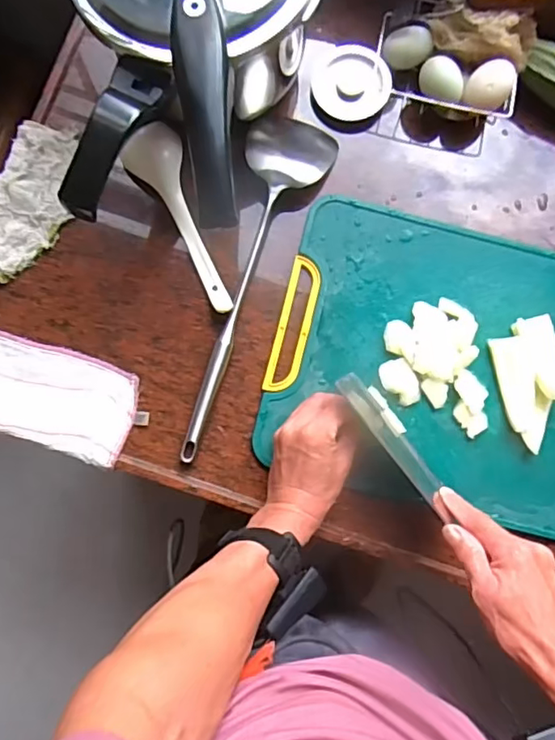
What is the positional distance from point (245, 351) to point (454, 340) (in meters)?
0.217

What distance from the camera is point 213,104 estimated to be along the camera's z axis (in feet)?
1.486

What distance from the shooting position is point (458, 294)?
0.610 metres

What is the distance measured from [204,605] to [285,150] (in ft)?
1.523

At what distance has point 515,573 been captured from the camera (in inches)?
17.46

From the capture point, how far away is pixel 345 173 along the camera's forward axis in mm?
627

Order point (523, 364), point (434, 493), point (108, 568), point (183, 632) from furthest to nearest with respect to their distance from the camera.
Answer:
point (108, 568) → point (523, 364) → point (434, 493) → point (183, 632)

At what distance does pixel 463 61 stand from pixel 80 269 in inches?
18.11

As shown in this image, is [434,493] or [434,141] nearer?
[434,493]

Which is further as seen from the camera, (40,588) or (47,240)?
(40,588)

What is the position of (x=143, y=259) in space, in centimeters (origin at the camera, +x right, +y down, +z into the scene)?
(-14.2, -11.7, 60.5)

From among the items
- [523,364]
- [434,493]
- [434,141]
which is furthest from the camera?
[434,141]

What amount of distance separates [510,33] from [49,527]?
1250mm

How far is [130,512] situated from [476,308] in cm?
93.0

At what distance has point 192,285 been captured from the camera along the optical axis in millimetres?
601

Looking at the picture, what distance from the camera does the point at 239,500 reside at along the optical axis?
22.64 inches

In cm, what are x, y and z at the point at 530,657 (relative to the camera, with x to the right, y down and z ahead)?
(18.8, 21.4, 42.4)

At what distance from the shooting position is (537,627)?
42.8 centimetres

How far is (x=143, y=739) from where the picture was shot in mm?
306

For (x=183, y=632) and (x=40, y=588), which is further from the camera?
(x=40, y=588)

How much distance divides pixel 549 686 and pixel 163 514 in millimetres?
992

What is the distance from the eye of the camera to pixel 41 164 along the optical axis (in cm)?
59.9

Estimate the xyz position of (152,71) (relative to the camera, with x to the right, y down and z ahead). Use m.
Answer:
(-0.109, -0.260, 0.497)
